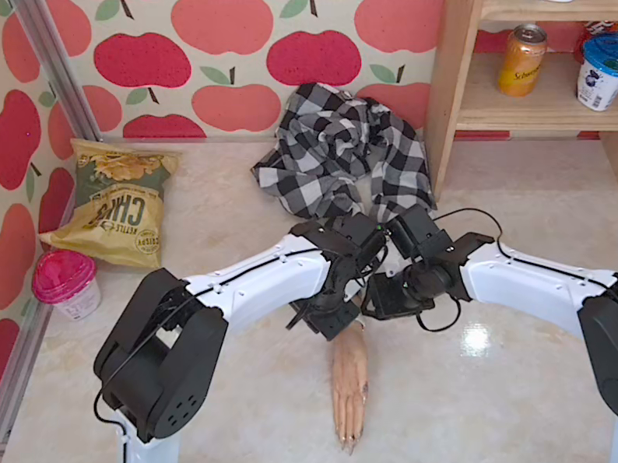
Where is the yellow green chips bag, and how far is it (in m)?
(118, 191), 1.041 m
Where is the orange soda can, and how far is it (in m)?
(524, 50), 0.933 m
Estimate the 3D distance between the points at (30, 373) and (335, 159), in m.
0.646
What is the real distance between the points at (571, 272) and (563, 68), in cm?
61.5
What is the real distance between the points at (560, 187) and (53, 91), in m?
1.037
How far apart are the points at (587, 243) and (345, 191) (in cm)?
47.3
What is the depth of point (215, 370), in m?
0.527
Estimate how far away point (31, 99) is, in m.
1.043
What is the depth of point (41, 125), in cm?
107.7
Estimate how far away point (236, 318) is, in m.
0.532
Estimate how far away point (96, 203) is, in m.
1.063
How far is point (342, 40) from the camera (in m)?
1.098
